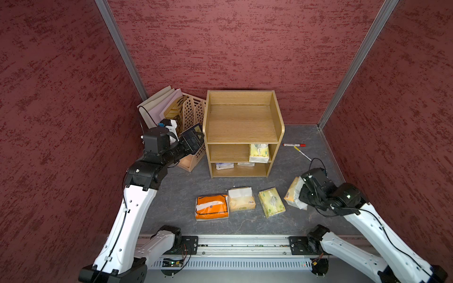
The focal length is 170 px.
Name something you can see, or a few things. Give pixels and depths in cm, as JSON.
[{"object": "orange tissue pack", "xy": [214, 206], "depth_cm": 79.7}, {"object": "cream tissue pack", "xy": [242, 199], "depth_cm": 83.8}, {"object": "yellow white pen", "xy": [296, 148], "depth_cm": 110.0}]
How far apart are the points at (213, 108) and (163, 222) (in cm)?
60.3
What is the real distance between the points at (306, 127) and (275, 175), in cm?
47.3
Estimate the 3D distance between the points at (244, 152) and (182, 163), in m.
0.39
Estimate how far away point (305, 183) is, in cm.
56.7
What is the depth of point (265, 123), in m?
0.79
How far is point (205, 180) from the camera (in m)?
0.96
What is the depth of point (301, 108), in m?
1.17
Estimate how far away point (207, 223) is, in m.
0.82
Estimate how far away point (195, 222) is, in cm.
81.7
